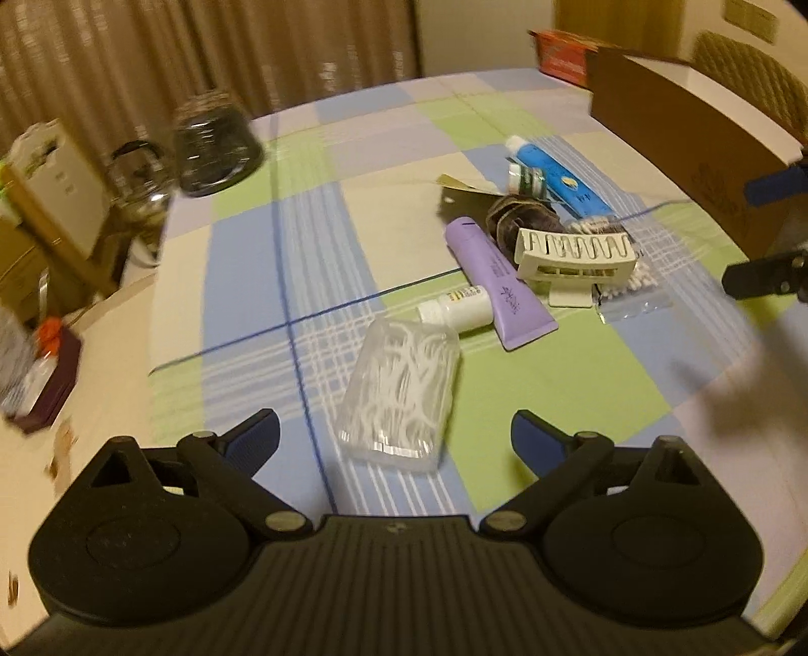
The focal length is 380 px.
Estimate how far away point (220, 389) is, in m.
0.24
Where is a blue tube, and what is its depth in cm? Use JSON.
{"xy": [582, 201], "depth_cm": 30.5}
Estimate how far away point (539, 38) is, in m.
0.49
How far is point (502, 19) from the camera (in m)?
0.69
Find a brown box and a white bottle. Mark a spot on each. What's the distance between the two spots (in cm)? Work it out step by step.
Brown box: pixel (700, 158), depth ≈ 28.1 cm
White bottle: pixel (464, 311), depth ≈ 23.0 cm
Gap in the image plane ≈ 33.6 cm
Depth gap = 28.1 - 23.0 = 5.1 cm
Total distance = √(gap in the image plane² + depth gap²) = √(33.6² + 5.1²) = 34.0 cm
